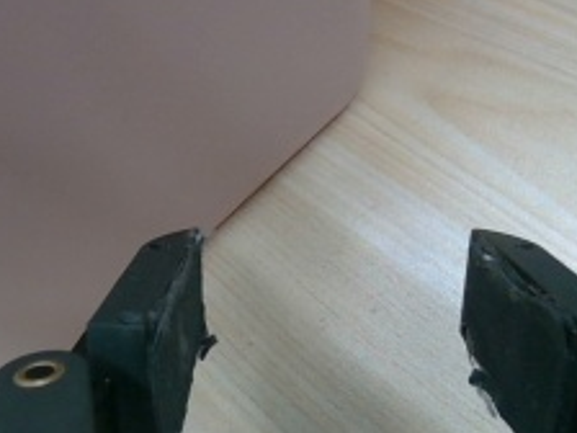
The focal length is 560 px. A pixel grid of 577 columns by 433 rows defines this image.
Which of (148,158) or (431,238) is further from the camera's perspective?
(431,238)

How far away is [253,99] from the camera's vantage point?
0.429ft

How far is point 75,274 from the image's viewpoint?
0.374 feet

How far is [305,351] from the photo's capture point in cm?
13.7

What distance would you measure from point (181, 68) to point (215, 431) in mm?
81

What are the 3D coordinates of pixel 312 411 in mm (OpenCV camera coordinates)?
(6, 45, 129)

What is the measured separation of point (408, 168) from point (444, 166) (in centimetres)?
1.0

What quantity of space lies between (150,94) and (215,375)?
0.070 metres

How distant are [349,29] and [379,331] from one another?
7.8cm

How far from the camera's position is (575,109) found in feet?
0.549

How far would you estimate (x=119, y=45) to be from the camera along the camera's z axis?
0.298 ft

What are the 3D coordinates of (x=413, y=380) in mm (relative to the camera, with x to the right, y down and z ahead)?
(29, 39, 131)

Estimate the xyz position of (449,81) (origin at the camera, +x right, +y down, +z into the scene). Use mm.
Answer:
(51, -42, 177)

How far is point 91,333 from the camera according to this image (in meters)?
0.069

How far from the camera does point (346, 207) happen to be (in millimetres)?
157

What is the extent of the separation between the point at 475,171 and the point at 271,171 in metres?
0.058

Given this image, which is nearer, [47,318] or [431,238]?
[47,318]

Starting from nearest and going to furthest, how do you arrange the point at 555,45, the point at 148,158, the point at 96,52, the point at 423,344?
the point at 96,52, the point at 148,158, the point at 423,344, the point at 555,45

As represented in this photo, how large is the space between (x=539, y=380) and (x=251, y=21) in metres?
0.084

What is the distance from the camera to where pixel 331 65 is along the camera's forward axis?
0.495 ft

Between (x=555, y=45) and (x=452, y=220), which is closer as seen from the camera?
(x=452, y=220)

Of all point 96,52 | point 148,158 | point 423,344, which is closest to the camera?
point 96,52

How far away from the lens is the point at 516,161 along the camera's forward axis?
16.0cm
